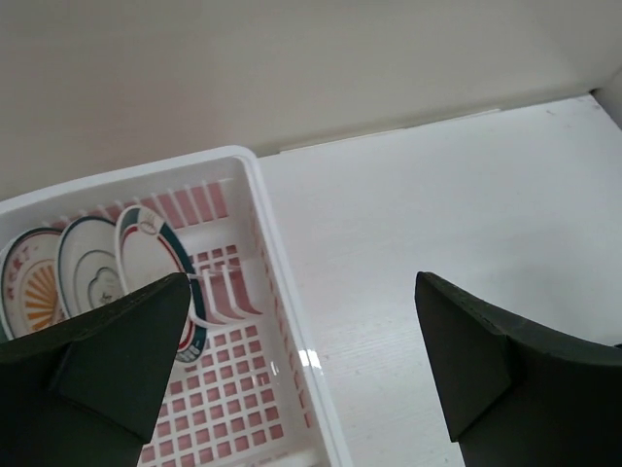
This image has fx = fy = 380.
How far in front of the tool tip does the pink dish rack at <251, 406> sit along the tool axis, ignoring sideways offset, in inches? 1.8 in
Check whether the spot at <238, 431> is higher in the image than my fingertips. no
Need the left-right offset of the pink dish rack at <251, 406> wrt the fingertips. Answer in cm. 6.7 cm to the left
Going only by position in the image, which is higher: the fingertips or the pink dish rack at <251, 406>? the fingertips
